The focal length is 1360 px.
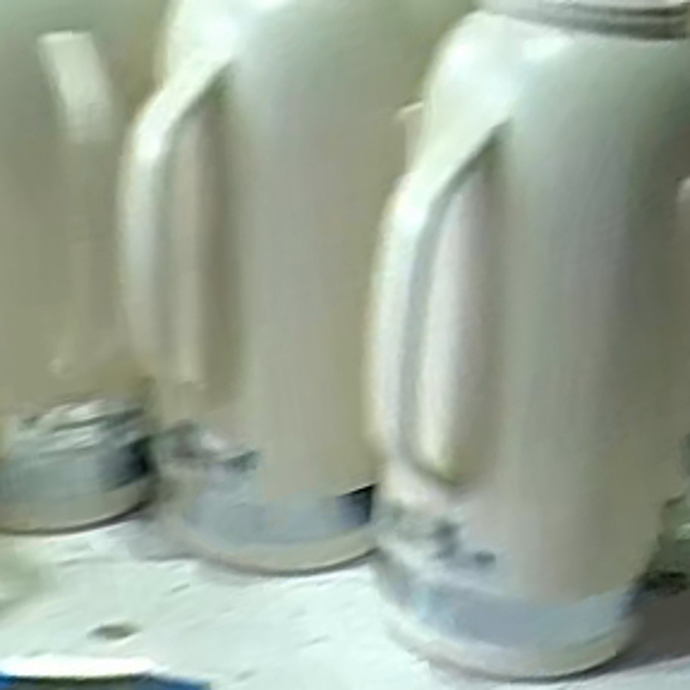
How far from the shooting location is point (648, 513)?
72.0cm

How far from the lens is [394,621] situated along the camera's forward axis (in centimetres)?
75.3

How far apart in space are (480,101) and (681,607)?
0.336 m

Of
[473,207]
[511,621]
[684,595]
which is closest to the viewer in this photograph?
[473,207]

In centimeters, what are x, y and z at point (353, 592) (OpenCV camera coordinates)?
(0.5, 14.3, 77.5)

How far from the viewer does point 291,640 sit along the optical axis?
2.436 feet

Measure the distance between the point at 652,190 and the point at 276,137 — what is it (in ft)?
0.664

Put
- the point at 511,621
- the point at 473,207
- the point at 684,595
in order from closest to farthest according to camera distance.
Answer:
the point at 473,207 → the point at 511,621 → the point at 684,595

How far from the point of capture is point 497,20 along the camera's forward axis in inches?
25.82

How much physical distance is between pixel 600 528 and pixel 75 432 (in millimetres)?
323

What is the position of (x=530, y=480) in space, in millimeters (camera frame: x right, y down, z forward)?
(94, 68, 681)

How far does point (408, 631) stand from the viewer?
0.746 meters

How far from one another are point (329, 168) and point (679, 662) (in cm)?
33.8

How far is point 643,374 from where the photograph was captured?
0.675 meters

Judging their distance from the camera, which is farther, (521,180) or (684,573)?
(684,573)

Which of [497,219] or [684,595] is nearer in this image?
[497,219]

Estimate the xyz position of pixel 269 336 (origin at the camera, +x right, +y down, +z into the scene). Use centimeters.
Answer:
(-4.2, -0.4, 76.8)

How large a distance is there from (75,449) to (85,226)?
0.528 ft

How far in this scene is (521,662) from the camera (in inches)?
27.79

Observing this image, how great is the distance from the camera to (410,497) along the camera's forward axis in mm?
725

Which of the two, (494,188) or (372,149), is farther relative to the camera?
(372,149)

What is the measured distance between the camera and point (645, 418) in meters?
0.690

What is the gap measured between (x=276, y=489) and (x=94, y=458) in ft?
0.402
